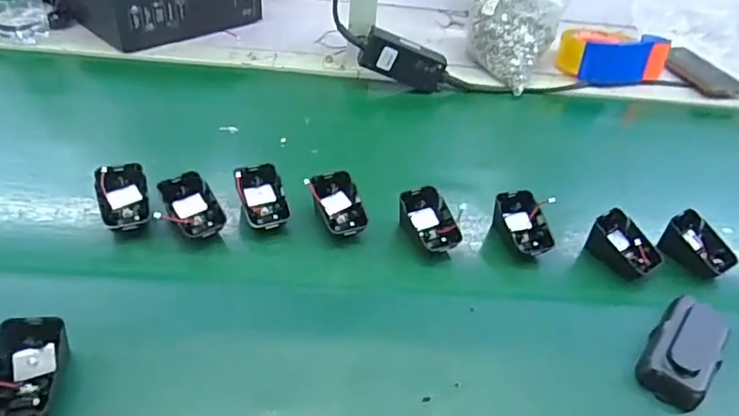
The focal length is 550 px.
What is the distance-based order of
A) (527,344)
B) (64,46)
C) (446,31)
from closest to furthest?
1. (527,344)
2. (64,46)
3. (446,31)

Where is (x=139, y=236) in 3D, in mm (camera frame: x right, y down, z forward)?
(-220, 28, 526)

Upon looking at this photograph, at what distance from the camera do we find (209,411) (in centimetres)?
40.5

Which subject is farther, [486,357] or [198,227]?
[198,227]

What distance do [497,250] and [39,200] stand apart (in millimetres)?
463

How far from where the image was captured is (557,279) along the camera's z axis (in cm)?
54.6

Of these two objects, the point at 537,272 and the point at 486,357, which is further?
the point at 537,272

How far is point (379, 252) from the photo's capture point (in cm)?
53.7

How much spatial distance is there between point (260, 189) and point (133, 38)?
1.232 ft

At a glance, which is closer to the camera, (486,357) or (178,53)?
(486,357)

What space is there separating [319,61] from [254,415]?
1.804 ft

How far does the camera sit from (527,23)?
0.81 meters

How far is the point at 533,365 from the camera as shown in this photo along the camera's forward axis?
453mm

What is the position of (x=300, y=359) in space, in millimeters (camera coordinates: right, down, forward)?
(-55, 120, 439)

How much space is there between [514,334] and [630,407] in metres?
0.10

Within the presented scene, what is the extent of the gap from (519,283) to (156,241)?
1.138 feet

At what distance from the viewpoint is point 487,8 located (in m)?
0.80

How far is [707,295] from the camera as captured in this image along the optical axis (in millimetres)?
534

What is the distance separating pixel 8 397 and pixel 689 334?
0.52 metres

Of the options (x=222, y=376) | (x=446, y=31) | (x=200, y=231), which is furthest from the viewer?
(x=446, y=31)

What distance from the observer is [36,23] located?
77.6 cm

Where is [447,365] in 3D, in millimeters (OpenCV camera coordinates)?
(62, 126, 440)

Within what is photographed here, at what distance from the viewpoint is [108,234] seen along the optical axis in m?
0.53
